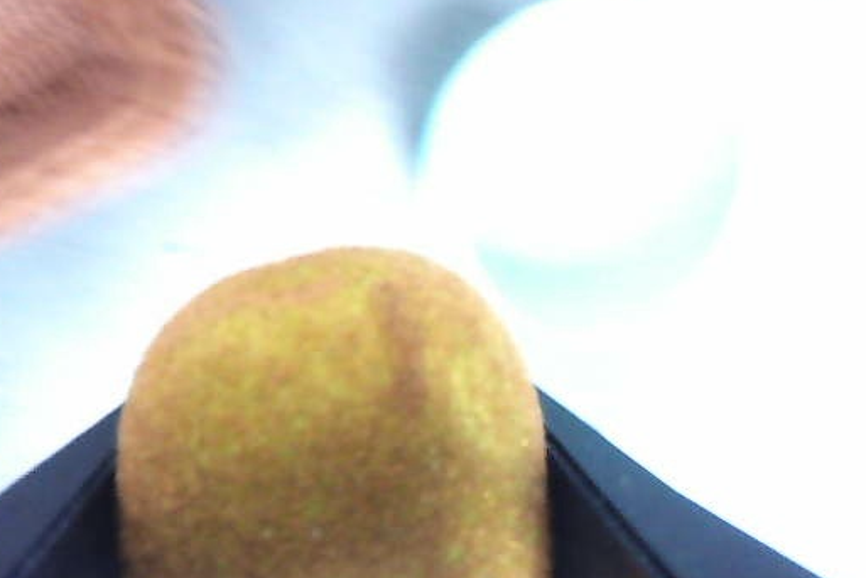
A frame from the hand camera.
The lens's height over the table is 30.5 centimetres.
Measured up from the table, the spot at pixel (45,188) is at 6.6 centimetres.
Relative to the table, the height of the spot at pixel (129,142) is 6.5 centimetres.
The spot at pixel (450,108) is 0.0 centimetres above the table.
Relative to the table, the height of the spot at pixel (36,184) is 6.6 centimetres.
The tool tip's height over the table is 18.8 centimetres.
